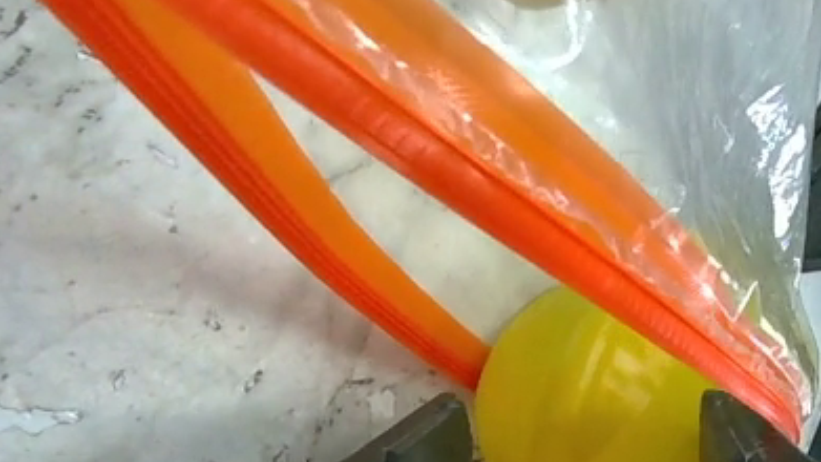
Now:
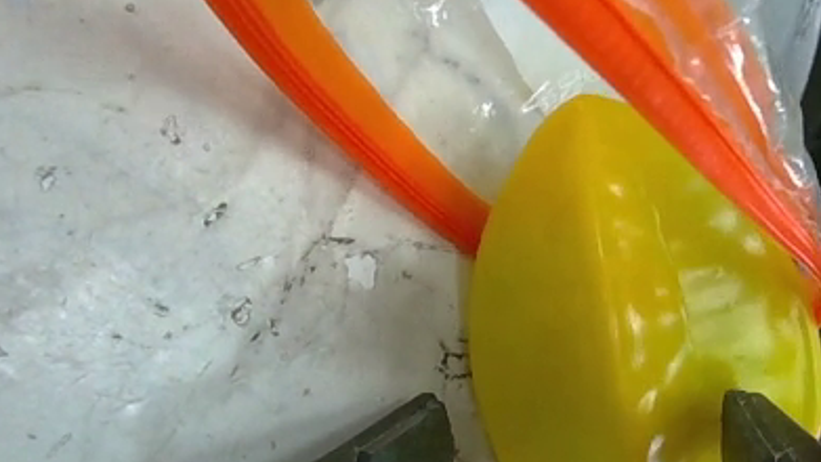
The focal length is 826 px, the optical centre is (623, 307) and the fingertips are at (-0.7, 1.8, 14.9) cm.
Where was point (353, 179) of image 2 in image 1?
[367, 332]
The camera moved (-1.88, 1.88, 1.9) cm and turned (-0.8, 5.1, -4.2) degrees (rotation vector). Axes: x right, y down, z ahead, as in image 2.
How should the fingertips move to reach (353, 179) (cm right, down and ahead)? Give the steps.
Match in image 1: (367, 332)
Lens distortion: small
Corrected for the turn = (367, 332) rotated by (0.8, -5.1, 4.2) degrees = (283, 299)
Shift in y = 299 - 179 = 120 px
Pixels from centre = 299 - 307 = -8 px
Depth = (focal length * move down - pixels from centre * move ahead) / shift = (826 * 1.88 - (-8) * 1.9) / 120 = (1552.88 - (-15.2)) / 120 = 1568.08 / 120 = 13.1 cm
Right of the camera = (x - centre x) * depth / focal length = (353 - 623) * 13.1 / 826 = -4.3 cm
Down from the camera = (y - centre y) * depth / focal length = (179 - 307) * 13.1 / 826 = -2.0 cm
Offset = (right, down, depth) - fingertips = (-4.3, -2.0, 13.1) - (-0.7, 1.8, 14.9) = (-3.6, -3.8, -1.8) cm
Would the fingertips close on that exact spot? no
